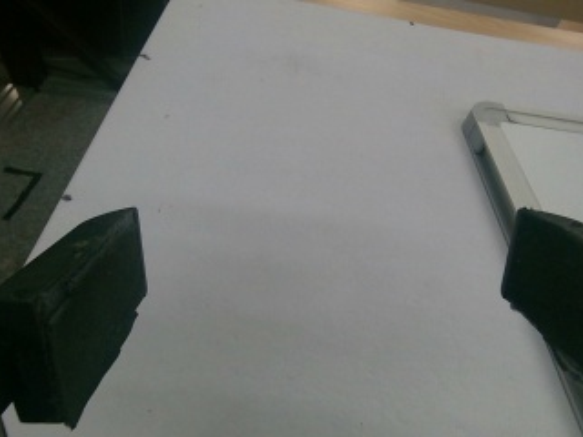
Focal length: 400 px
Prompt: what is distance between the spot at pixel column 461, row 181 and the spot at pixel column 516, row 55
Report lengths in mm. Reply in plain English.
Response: Best guess: 193 millimeters.

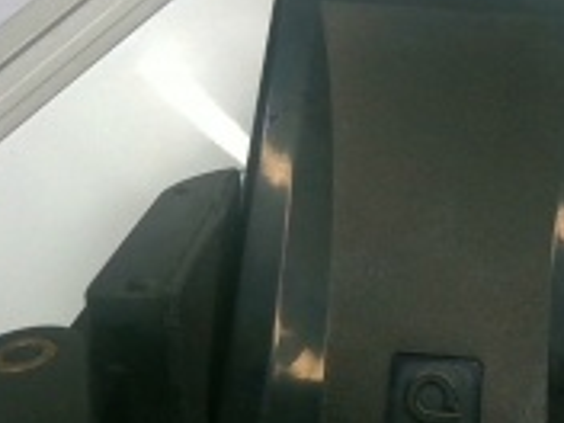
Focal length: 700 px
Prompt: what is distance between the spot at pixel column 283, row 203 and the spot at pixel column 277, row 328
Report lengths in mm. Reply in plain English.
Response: Best guess: 15 millimeters.

